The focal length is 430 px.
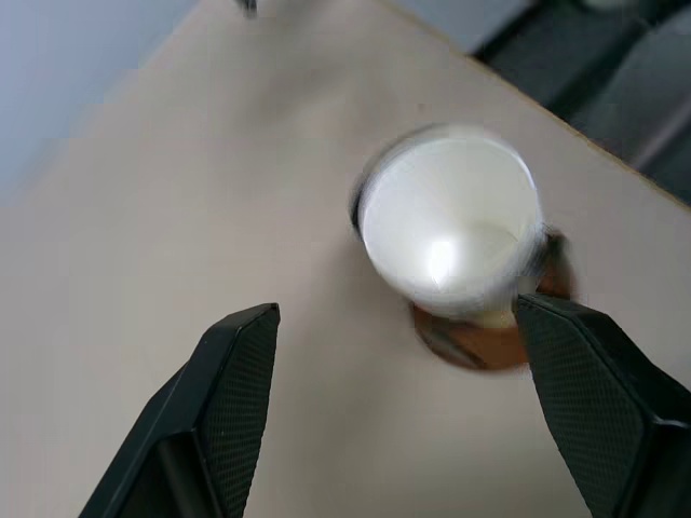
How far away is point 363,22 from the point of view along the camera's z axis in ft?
1.234

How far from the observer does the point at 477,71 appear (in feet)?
1.037

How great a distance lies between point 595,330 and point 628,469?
22mm

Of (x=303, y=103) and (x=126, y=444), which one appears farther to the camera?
(x=303, y=103)

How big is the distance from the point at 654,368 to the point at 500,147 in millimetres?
125

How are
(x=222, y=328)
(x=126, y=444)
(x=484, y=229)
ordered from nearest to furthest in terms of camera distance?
(x=126, y=444)
(x=222, y=328)
(x=484, y=229)

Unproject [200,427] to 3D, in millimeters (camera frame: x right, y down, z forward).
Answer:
(-21, 24, 61)

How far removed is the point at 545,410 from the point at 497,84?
0.277 m

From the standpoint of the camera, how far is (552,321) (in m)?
0.086

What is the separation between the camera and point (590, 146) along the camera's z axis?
0.878 feet

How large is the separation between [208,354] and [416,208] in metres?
0.153

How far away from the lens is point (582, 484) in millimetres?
77

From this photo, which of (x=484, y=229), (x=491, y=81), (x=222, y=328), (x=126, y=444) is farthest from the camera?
(x=491, y=81)

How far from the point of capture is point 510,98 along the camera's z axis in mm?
299

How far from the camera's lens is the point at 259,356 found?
8.7cm

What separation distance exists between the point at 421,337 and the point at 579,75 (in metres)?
0.908

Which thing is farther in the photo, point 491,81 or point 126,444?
point 491,81

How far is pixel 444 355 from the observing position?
0.262 meters

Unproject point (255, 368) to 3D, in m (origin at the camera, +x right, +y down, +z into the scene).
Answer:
(-0.018, 0.021, 0.084)

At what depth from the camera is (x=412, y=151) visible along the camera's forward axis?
0.195m

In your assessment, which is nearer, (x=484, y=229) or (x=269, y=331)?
(x=269, y=331)

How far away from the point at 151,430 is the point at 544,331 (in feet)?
0.250

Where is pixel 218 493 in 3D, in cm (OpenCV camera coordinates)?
(-2.0, 3.6, 6.5)
